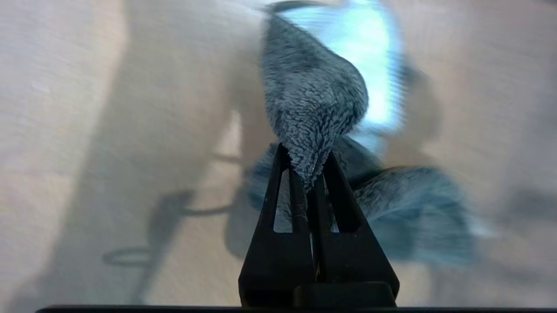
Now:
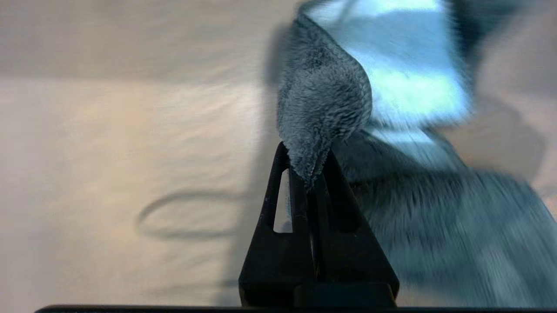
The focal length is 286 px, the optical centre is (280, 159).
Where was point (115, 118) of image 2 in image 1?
out of view
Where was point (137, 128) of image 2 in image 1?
out of view
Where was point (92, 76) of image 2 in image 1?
out of view
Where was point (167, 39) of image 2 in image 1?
out of view
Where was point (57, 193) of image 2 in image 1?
out of view
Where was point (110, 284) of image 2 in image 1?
out of view
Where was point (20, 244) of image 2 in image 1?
out of view
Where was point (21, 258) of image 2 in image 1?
out of view
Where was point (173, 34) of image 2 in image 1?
out of view
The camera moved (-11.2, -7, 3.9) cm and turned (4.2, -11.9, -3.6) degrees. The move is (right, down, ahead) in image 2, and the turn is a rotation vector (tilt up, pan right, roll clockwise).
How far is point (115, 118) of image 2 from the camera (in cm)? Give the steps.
In image 1: out of view, so can't triangulate
Estimated depth ≈ 22.3 cm
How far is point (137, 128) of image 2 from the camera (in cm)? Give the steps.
In image 1: out of view, so can't triangulate
Estimated depth ≈ 22.0 cm
